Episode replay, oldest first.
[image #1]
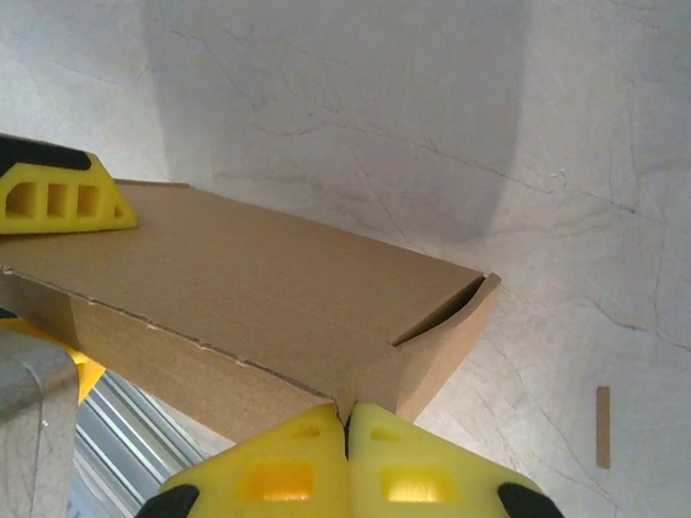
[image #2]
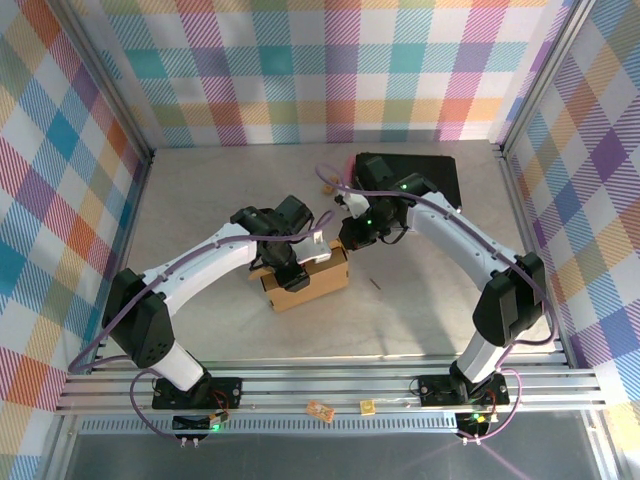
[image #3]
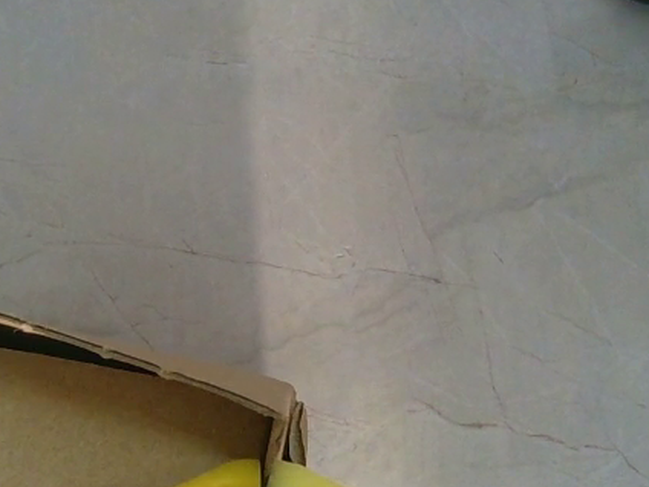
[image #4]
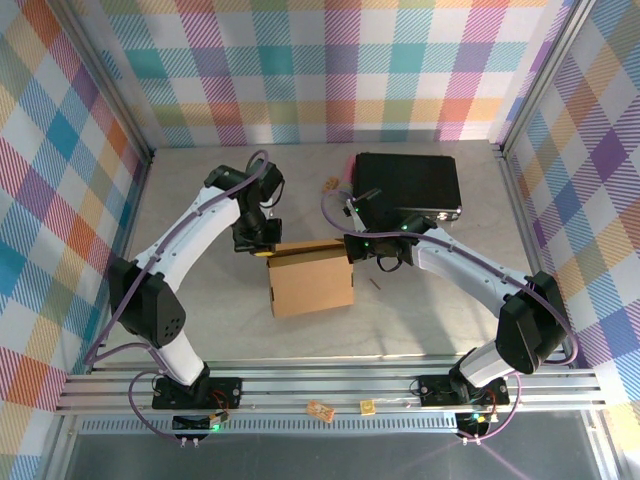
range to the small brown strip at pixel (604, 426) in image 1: 23.5 centimetres
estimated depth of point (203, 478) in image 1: 6.7 centimetres
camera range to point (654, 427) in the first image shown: 22.6 centimetres
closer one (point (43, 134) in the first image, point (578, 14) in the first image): point (578, 14) in the first image
